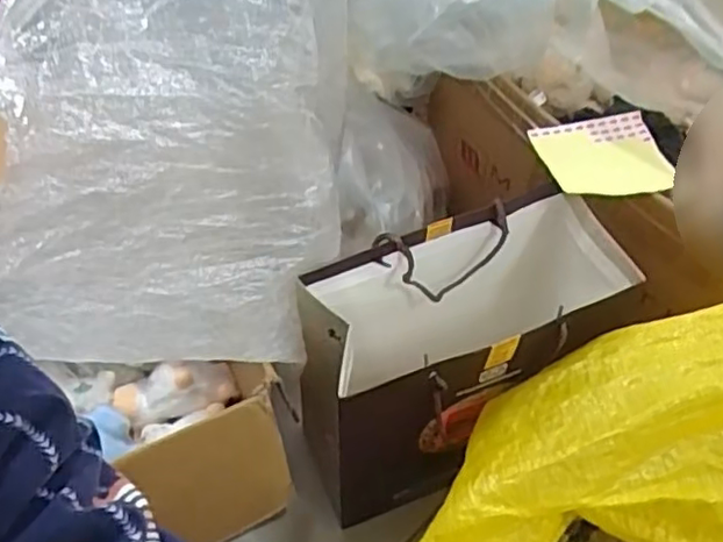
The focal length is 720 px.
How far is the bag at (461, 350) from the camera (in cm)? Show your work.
Opposite edges: (303, 426), (645, 278)
Actual size: about 36.2 cm
Size in the image = sqrt((645 - 303)^2 + (426 - 278)^2) = 373 px
Distance from the camera = focal length * actual size / size in the image = 720 * 36.2 / 373 = 69.9 cm
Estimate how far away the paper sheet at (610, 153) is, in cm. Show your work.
Opposite edges: (527, 131), (673, 185)
Actual size: about 15.4 cm
Size in the image = sqrt((673 - 527)^2 + (185 - 131)^2) = 156 px
Distance from the camera = focal length * actual size / size in the image = 720 * 15.4 / 156 = 71.1 cm
